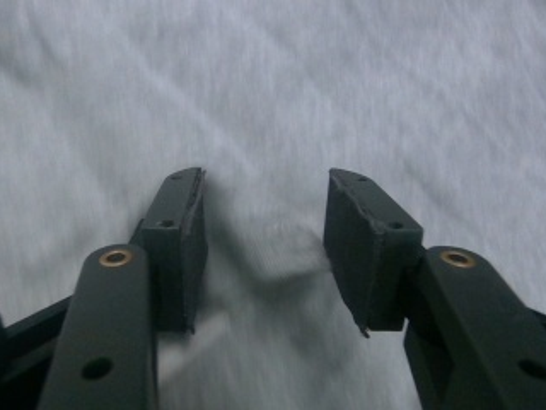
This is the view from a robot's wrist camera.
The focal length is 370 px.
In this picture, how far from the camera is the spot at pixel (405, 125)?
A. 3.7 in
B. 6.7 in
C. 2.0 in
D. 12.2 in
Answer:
B. 6.7 in
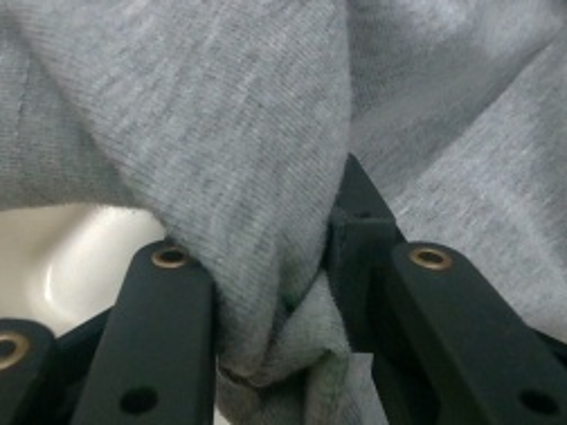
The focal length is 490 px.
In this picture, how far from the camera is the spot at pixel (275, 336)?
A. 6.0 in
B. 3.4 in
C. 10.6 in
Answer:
B. 3.4 in
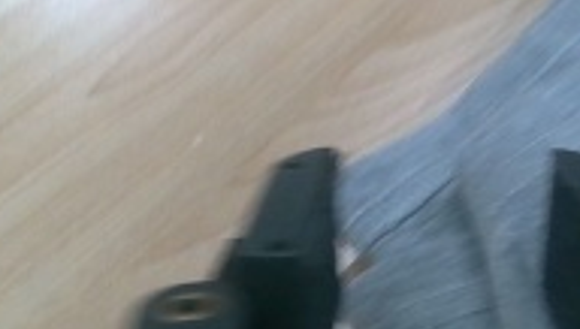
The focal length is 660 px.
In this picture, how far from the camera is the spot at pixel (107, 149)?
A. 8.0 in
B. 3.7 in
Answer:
A. 8.0 in
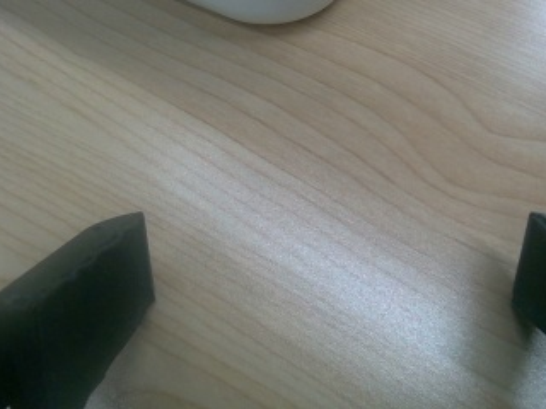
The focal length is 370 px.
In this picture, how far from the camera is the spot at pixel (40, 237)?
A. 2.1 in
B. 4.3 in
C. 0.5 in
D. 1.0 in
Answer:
B. 4.3 in
